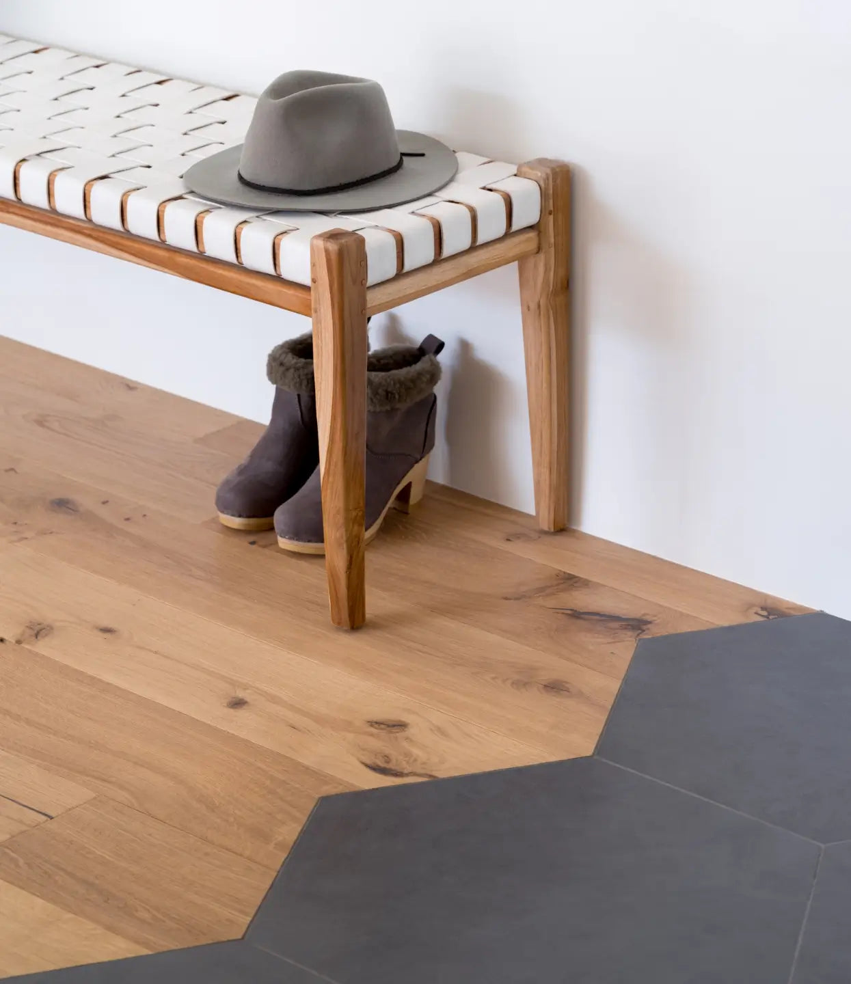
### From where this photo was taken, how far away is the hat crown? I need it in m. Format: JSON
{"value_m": 2.15}

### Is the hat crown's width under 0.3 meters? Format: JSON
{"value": true}

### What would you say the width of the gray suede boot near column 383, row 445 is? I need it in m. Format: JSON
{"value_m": 0.08}

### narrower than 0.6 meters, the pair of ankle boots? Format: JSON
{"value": true}

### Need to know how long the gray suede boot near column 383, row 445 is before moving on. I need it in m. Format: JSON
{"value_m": 0.30}

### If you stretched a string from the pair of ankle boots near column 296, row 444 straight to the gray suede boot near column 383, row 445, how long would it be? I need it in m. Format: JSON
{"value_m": 0.12}

